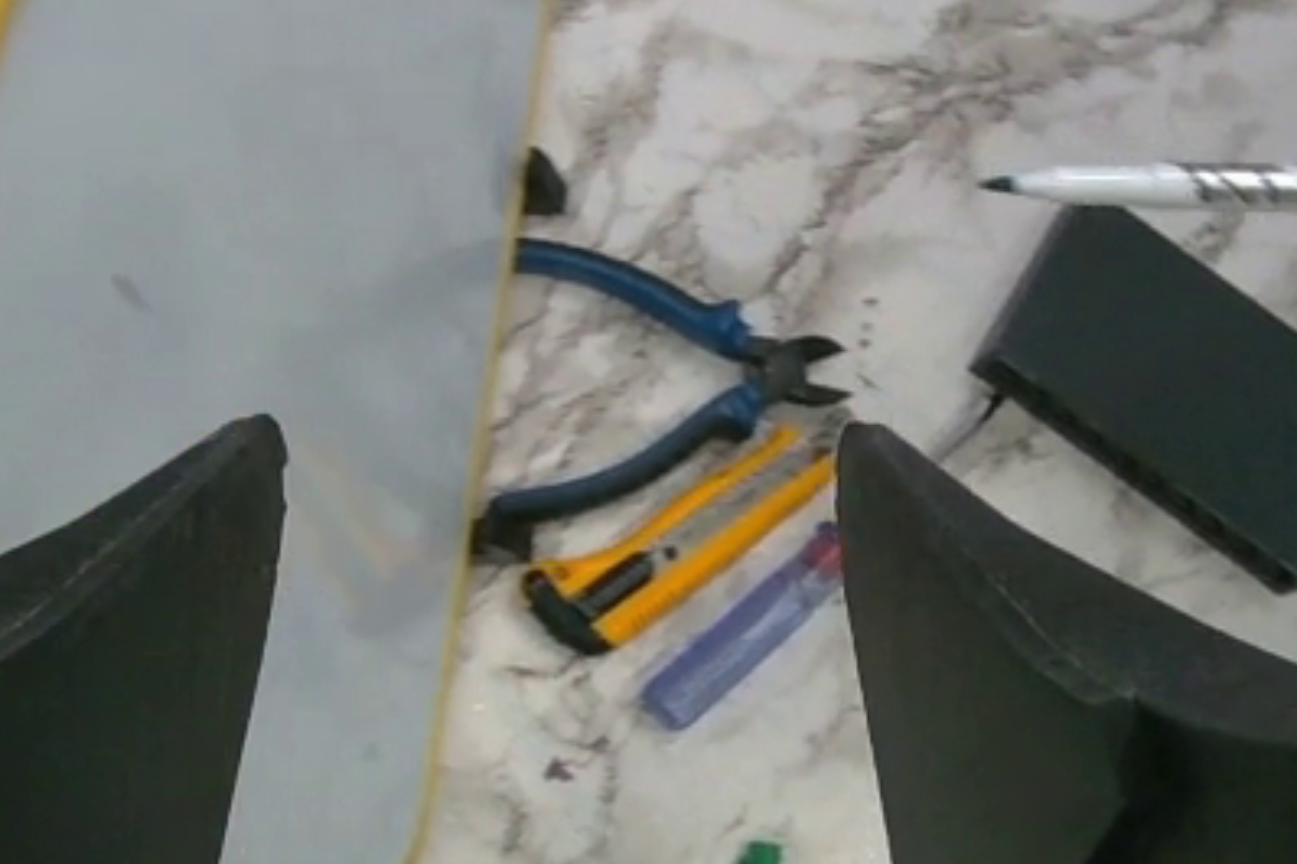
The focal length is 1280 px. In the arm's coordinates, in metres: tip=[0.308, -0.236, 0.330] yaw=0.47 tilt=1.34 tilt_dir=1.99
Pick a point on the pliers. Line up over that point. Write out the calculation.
Pliers: at (777, 363)
Spot straight below the gripper: (404, 733)
Gap right in the image: about 0.133 m
Gap up in the image: about 0.143 m
Image right, in the arm's axes = (cos(yaw), sin(yaw)) = (cos(0.47), sin(0.47)) = (0.892, 0.453)
Image up, in the arm's axes = (-sin(yaw), cos(yaw)) = (-0.453, 0.892)
Move = gap right * image right + gap up * image up = 0.133 * (0.892, 0.453) + 0.143 * (-0.453, 0.892) = (0.054, 0.188) m
Target = tip + move = (0.308, -0.236) + (0.054, 0.188) = (0.362, -0.048) m
Distance to move = sqrt(0.054^2 + 0.188^2) = 0.196 m
Lined up to begin with (within 0.02 m)? 0.196 >= 0.02, so no
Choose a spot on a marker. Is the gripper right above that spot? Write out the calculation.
Marker: at (1292, 190)
Spot straight below the gripper: (404, 733)
Gap right in the image: about 0.163 m
Gap up in the image: about 0.088 m
Image right, in the arm's axes = (cos(yaw), sin(yaw)) = (cos(0.47), sin(0.47)) = (0.892, 0.453)
Image up, in the arm's axes = (-sin(yaw), cos(yaw)) = (-0.453, 0.892)
Move = gap right * image right + gap up * image up = 0.163 * (0.892, 0.453) + 0.088 * (-0.453, 0.892) = (0.106, 0.152) m
Target = tip + move = (0.308, -0.236) + (0.106, 0.152) = (0.414, -0.084) m
Distance to move = sqrt(0.106^2 + 0.152^2) = 0.185 m
Lined up (within 0.02 m)? 0.185 >= 0.02, so no
